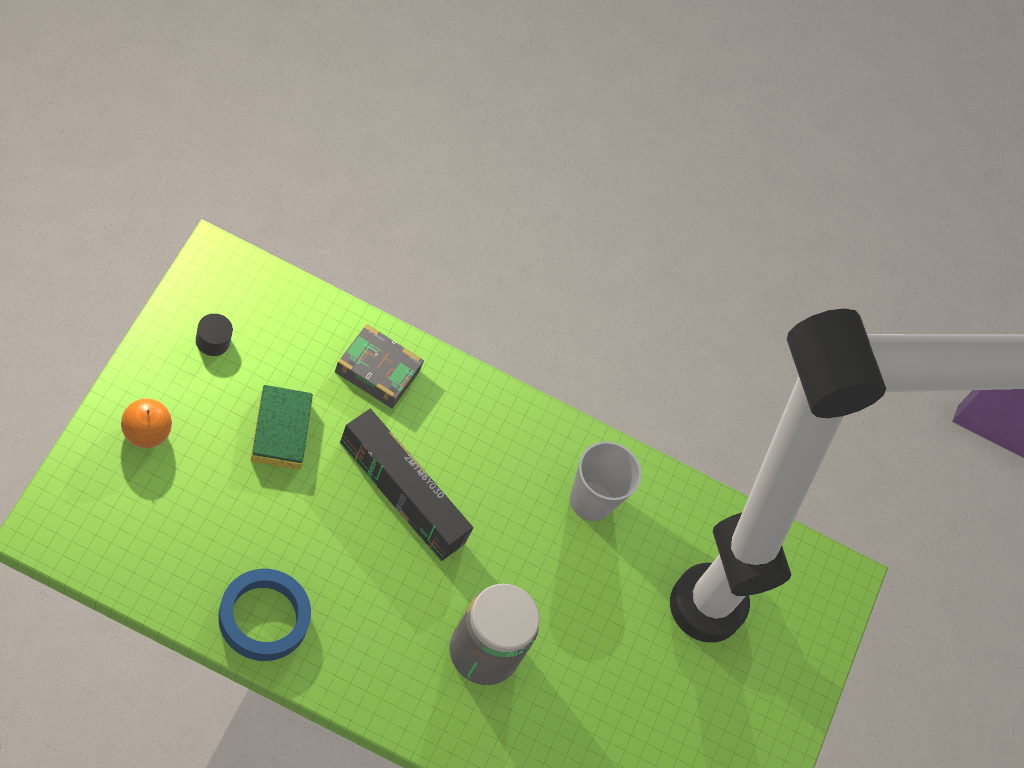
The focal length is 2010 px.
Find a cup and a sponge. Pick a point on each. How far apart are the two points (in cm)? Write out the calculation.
Cup: pixel (604, 480), depth ≈ 250.7 cm
Sponge: pixel (281, 427), depth ≈ 243.1 cm
Difference across the image ≈ 40.0 cm
Depth difference = 250.7 − 243.1 = 7.6 cm
Distance = √(difference across the image² + depth difference²) = √(40.0² + 7.6²) = 40.7 cm
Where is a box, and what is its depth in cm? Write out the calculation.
Location: (406, 484)
Edge pixels: (351, 421), (459, 547)
Size in pixels = √((459 − 351)² + (547 − 421)²) = 166 px
Physical size ≈ 20.1 cm
Distance from the camera = focal length × physical size / size in pixels = 2010 × 20.1 / 166 = 243.4 cm
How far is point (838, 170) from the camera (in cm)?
379.4
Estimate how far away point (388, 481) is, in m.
2.42
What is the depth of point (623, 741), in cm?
237.1
